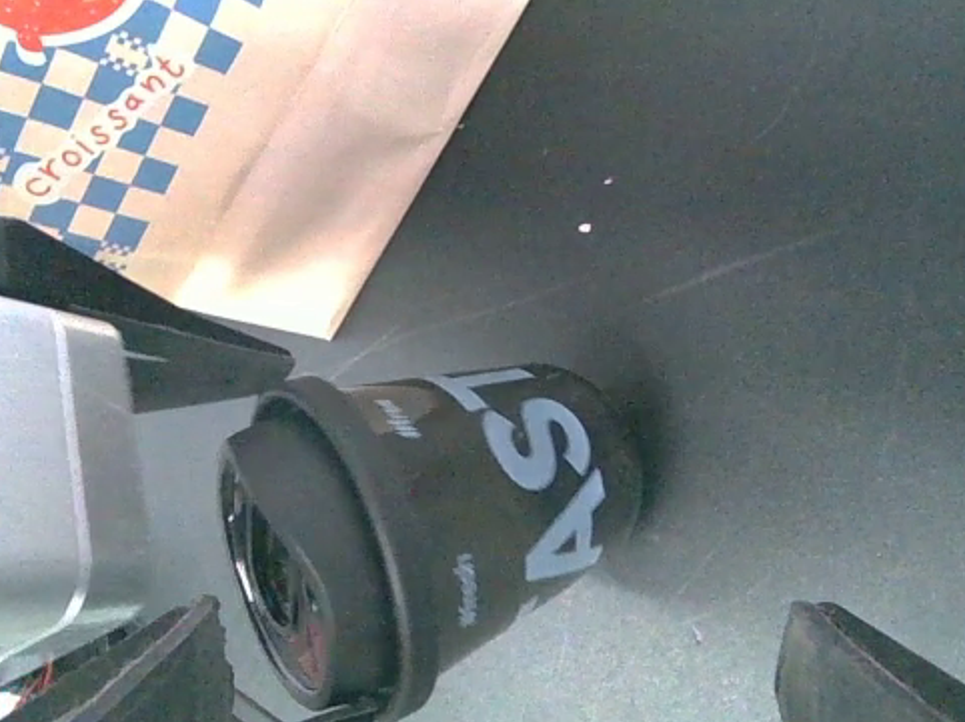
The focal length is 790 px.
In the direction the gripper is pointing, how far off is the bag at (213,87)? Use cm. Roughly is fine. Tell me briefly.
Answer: The approach-axis offset between the TCP and the bag at (213,87) is 19 cm.
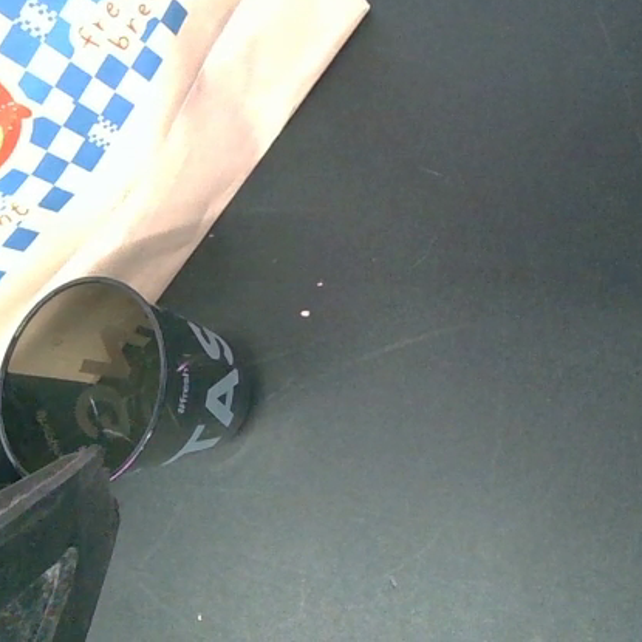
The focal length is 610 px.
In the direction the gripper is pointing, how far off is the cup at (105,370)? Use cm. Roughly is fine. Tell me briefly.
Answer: The approach-axis offset between the TCP and the cup at (105,370) is 17 cm.
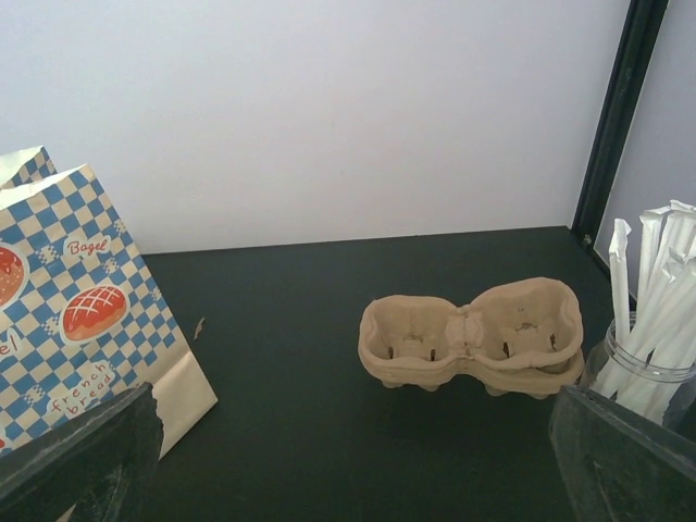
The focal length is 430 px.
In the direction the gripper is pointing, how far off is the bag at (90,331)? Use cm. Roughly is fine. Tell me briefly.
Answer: The approach-axis offset between the TCP and the bag at (90,331) is 20 cm.
